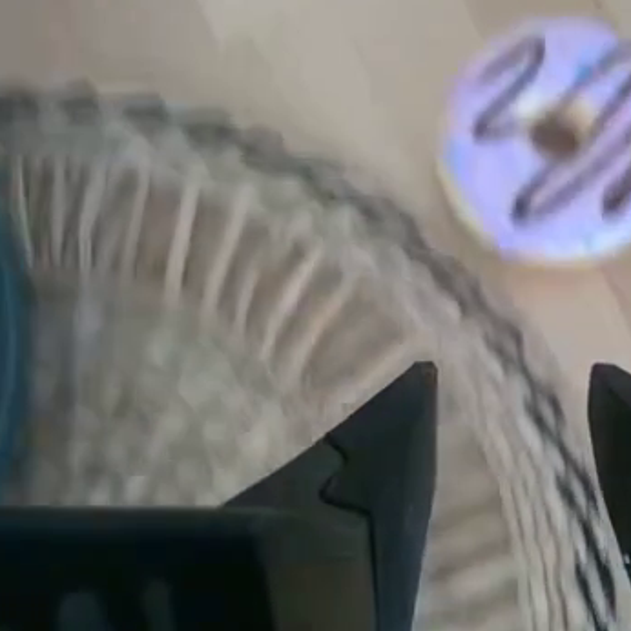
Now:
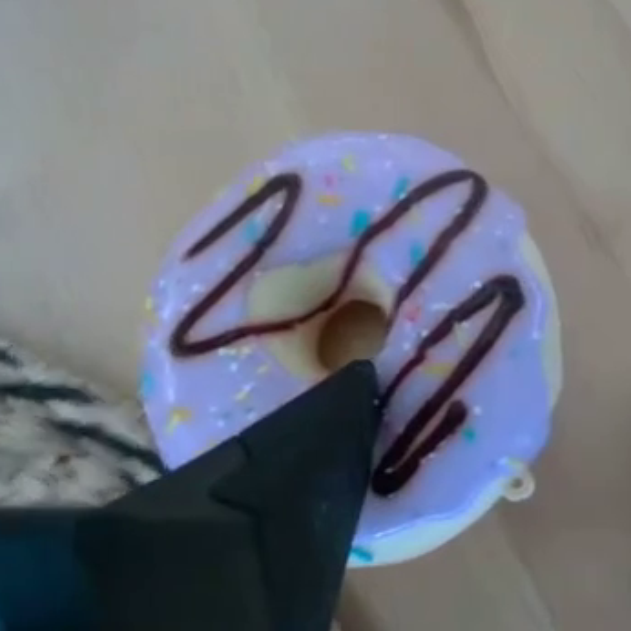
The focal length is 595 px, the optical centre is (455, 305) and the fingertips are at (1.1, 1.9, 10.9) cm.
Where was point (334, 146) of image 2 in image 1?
[560, 27]
